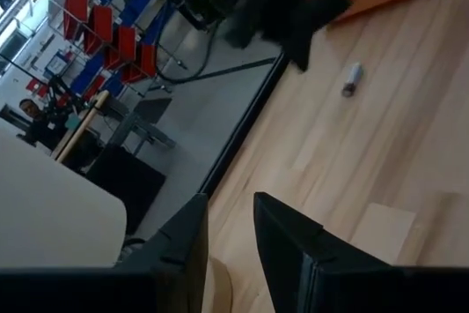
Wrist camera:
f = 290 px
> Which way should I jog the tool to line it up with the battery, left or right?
right
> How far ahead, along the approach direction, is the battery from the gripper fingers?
321mm
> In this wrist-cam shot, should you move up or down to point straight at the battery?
up
